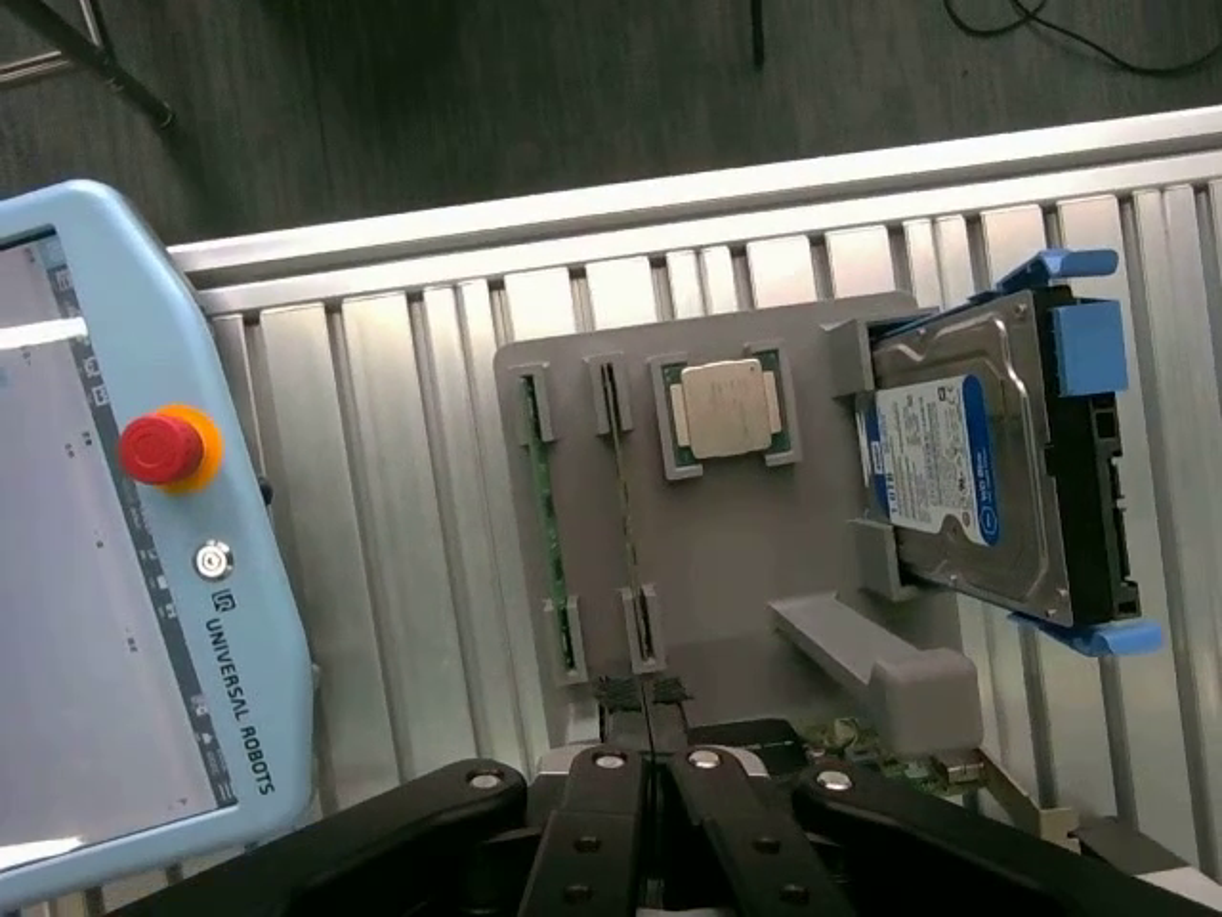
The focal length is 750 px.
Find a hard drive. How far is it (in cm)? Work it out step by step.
Pixel: (990, 428)
Edge pixels: (987, 302), (1004, 607)
Size in the image = sqrt((1004 - 987)^2 + (607 - 302)^2) = 305 px
Actual size ≈ 10.2 cm
Distance from the camera = focal length * actual size / size in the image = 750 * 10.2 / 305 = 25.1 cm
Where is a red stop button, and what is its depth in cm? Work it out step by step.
Pixel: (159, 444)
Edge pixels: (161, 413), (161, 484)
Size in the image = 484 - 413 = 71 px
Actual size ≈ 2.8 cm
Distance from the camera = focal length * actual size / size in the image = 750 * 2.8 / 71 = 29.6 cm
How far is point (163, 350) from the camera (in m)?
0.32
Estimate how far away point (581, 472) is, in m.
0.36
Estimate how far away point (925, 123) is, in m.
1.23
